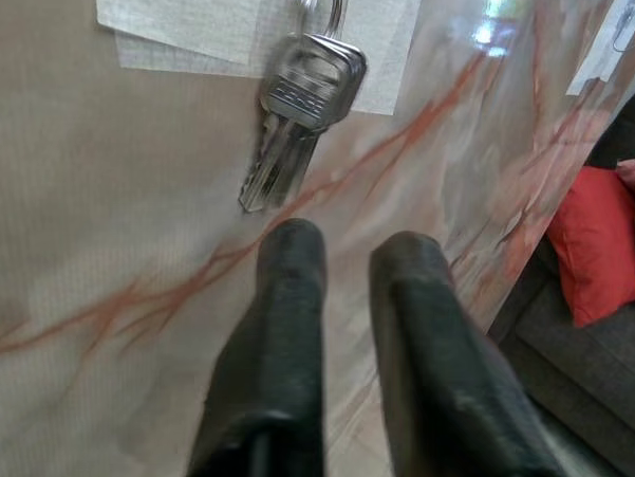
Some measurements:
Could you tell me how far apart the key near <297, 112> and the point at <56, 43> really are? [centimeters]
6.2 centimeters
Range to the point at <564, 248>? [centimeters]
93.5 centimeters
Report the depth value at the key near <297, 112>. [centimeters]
12.4 centimeters
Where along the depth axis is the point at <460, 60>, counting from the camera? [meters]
0.183 meters
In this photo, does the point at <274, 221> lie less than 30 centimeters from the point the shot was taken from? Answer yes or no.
yes
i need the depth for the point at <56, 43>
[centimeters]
7.9 centimeters
